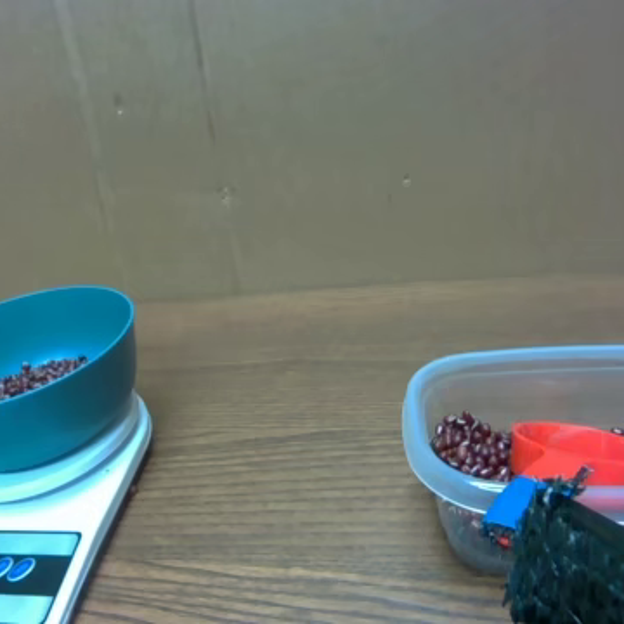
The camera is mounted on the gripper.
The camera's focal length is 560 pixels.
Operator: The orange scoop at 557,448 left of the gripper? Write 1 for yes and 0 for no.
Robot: 0
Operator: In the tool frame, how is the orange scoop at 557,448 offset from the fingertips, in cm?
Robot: right: 14.8 centimeters, down: 10.3 centimeters, forward: 14.8 centimeters
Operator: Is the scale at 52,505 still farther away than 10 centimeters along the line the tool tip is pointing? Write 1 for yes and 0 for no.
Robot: 1
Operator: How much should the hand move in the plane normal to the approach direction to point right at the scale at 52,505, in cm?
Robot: left: 12.3 centimeters, down: 18.2 centimeters
